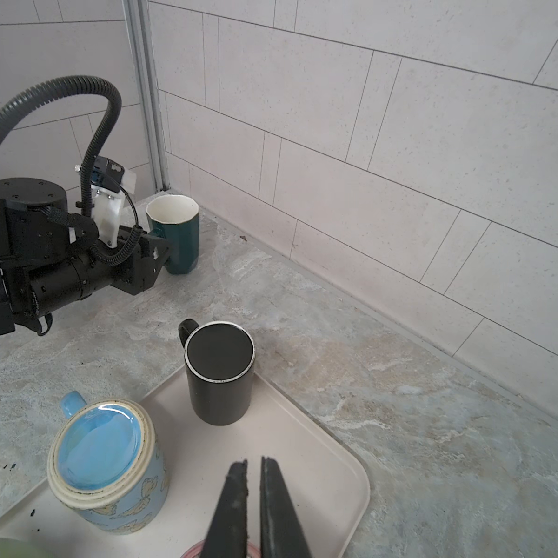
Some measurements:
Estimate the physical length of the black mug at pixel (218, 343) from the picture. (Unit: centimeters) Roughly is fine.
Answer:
12
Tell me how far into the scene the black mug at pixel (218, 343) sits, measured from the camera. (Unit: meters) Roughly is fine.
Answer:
0.36
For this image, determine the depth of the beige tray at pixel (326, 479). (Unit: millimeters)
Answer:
360
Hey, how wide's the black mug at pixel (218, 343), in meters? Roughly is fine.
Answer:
0.07
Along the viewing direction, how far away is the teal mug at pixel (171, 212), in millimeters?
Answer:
546
